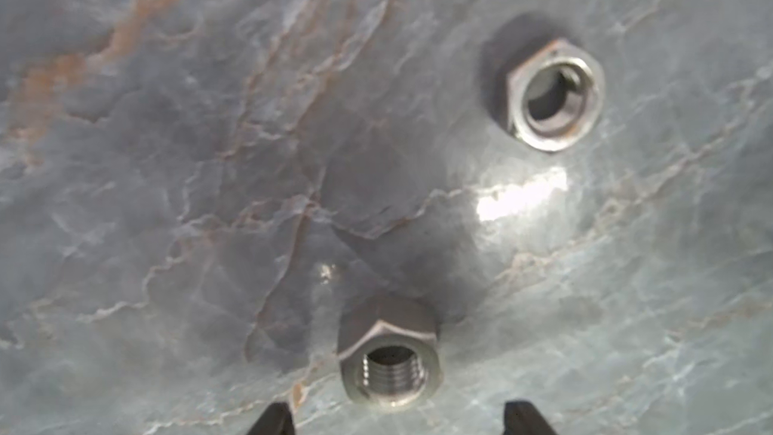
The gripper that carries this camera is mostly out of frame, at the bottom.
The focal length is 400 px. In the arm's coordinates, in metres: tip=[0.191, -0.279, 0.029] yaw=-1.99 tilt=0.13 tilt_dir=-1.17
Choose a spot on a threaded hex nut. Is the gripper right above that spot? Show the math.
Threaded hex nut: at (389, 365)
Spot straight below the gripper: (391, 388)
Offset right in the image ~ 0.001 m
Offset up in the image ~ 0.004 m
Image right, in the arm's axes = (cos(yaw), sin(yaw)) = (cos(-1.99), sin(-1.99)) = (-0.407, -0.913)
Image up, in the arm's axes = (-sin(yaw), cos(yaw)) = (0.913, -0.407)
Move = offset right * image right + offset up * image up = 0.001 * (-0.407, -0.913) + 0.004 * (0.913, -0.407) = (0.003, -0.003) m
Goal = tip + move = (0.191, -0.279) + (0.003, -0.003) = (0.194, -0.282) m
Distance to move = sqrt(0.003**2 + (-0.003)**2) = 0.004 m
Lined up (within 0.02 m)? 0.004 < 0.02, so yes
